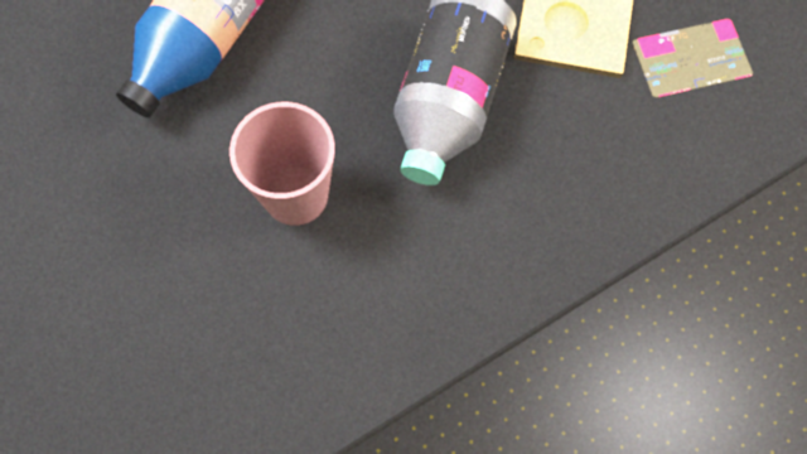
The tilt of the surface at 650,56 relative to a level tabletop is 0 degrees.
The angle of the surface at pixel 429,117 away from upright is 52 degrees.
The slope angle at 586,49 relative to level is 0 degrees.
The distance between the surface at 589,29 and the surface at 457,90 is 15 cm.
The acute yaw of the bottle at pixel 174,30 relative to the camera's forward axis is 28 degrees.
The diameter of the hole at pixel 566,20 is 4 cm.
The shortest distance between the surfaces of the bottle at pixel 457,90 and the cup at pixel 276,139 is 5 cm.
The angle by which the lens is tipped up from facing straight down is 18 degrees.
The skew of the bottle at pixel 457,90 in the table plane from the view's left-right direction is 73 degrees.
